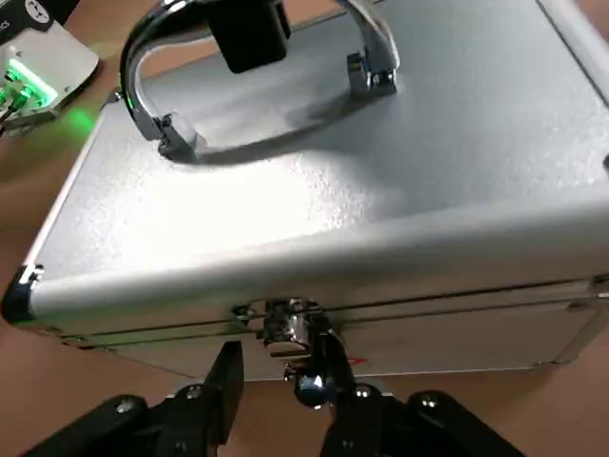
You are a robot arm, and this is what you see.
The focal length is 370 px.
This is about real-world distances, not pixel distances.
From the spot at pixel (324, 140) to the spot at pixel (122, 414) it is 11.1 cm.
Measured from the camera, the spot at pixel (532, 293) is 11.5 cm away.
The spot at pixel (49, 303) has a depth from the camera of 15.1 cm.
